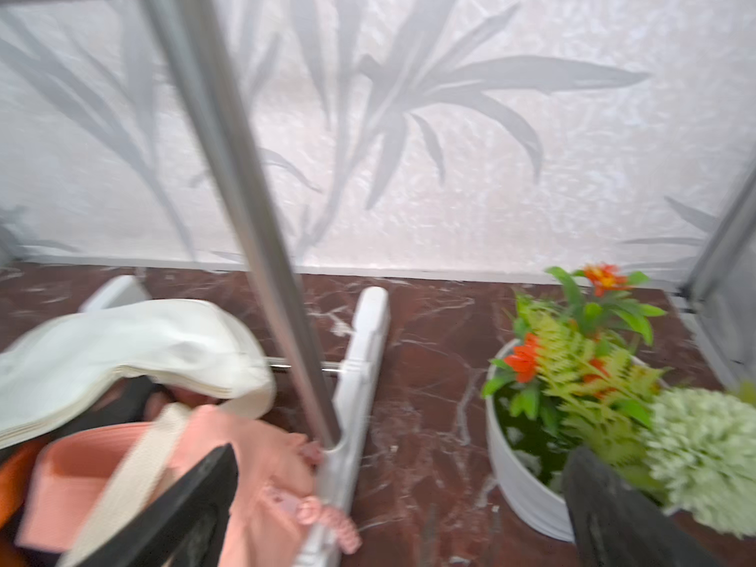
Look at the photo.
finger-to-pink bag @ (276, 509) gap = 0.18 meters
left or right from the jaws to the strap @ (133, 482) = Left
Vertical fingertip aim correction toward the strap @ (133, 482) (wrist cam) = Down
end effector approach offset of the strap @ (133, 482) = 0.08 meters
